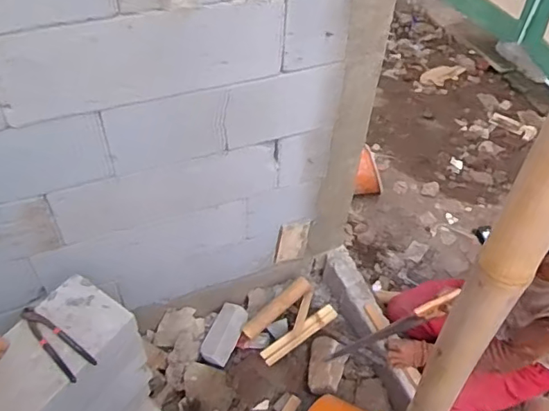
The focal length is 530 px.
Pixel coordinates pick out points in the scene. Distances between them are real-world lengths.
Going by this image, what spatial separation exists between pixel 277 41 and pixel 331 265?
0.919m

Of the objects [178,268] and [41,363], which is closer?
[41,363]

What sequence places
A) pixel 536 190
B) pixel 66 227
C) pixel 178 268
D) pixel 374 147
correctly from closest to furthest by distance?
pixel 536 190 → pixel 66 227 → pixel 178 268 → pixel 374 147

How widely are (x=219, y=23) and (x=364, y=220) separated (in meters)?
1.475

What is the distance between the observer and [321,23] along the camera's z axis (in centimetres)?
117.6

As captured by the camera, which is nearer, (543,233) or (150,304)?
(543,233)

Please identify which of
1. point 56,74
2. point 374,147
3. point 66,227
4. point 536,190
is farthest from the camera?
point 374,147

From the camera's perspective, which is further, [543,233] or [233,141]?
[233,141]

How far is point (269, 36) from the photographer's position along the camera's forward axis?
1.151 metres

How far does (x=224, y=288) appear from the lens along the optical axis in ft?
5.906

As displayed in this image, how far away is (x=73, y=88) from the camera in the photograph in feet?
3.452

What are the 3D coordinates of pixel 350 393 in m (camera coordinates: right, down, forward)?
(0.246, 0.611, 1.713)

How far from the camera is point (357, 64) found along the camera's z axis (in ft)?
4.249

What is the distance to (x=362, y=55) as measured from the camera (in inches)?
50.36

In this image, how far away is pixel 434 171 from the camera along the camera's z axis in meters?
2.678

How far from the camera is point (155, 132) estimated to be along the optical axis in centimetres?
121.4

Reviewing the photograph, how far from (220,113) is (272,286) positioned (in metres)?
0.803

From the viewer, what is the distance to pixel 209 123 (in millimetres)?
1259

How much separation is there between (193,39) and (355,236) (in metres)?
1.409

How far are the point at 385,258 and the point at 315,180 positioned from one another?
2.767ft

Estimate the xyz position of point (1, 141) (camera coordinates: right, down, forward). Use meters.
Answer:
(-0.554, -0.130, 1.071)

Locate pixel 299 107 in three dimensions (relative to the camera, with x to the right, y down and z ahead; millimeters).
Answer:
(64, -249, 1340)

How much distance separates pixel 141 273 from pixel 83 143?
0.506m
